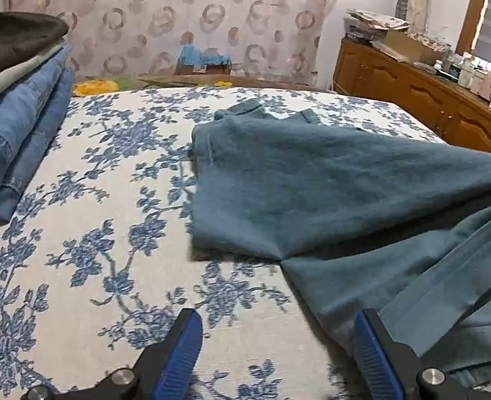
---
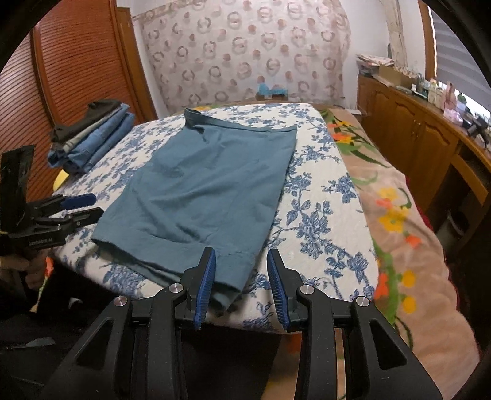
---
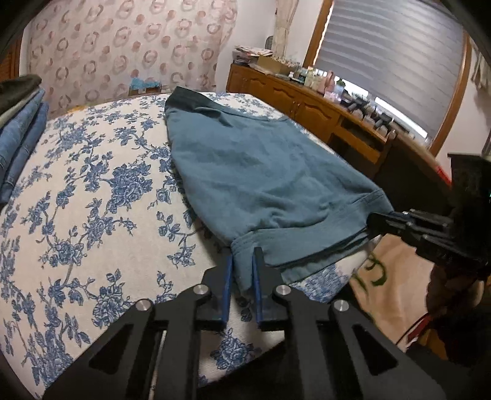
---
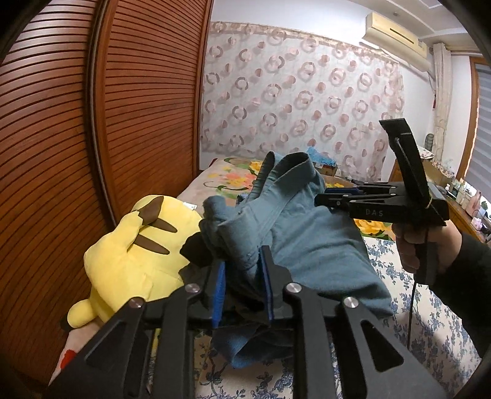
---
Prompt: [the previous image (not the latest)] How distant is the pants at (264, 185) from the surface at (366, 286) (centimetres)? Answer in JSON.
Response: {"value_cm": 46.7}

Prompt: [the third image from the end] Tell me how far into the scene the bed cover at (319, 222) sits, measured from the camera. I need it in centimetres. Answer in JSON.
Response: {"value_cm": 17.2}

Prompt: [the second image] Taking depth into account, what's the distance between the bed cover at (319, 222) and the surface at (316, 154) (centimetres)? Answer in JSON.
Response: {"value_cm": 12.4}

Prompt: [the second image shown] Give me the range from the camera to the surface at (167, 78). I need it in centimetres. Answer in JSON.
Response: {"value_cm": 182.5}

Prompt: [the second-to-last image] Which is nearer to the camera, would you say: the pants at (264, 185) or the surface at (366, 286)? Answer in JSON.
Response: {"value": "pants at (264, 185)"}

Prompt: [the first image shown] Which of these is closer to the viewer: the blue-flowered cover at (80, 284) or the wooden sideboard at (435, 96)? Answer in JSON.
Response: {"value": "blue-flowered cover"}

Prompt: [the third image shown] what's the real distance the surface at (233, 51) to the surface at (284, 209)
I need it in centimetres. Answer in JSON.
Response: {"value_cm": 235.8}

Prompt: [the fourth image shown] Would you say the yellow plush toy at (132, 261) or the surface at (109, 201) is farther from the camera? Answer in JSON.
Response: {"value": "surface at (109, 201)"}

